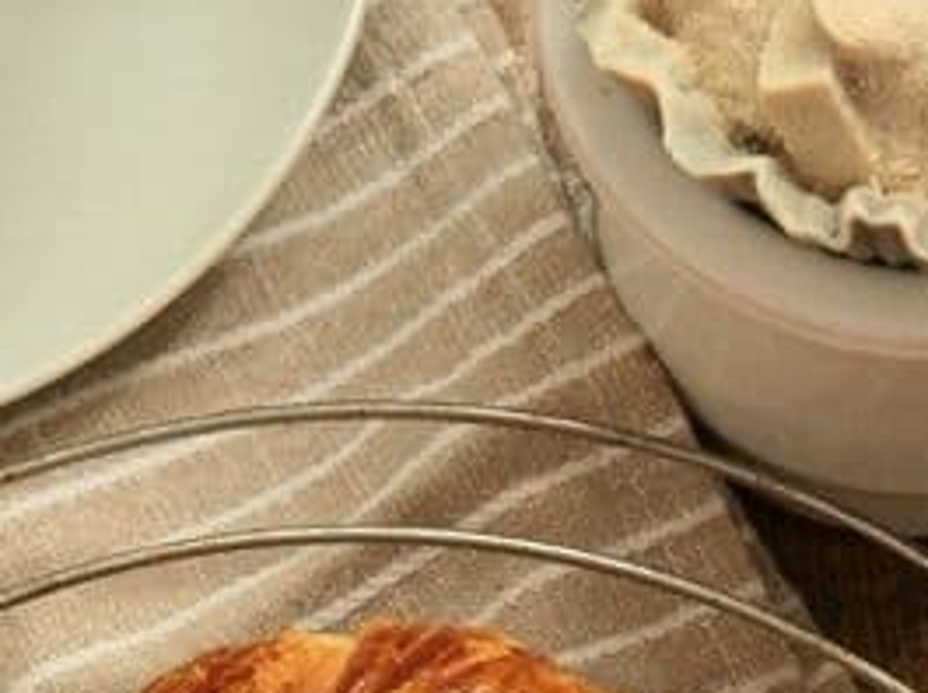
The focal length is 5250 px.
[INFO] the brown sugar cube @ [810, 103] distance from lens: 21 in
[INFO] the ruffled bowl rim range from camera: 22 in
[INFO] point [541, 180] camera depth: 24 in
[INFO] range to point [183, 148]: 23 in
[INFO] point [926, 43] camera distance: 22 in
[INFO] camera depth of point [292, 285]: 24 in
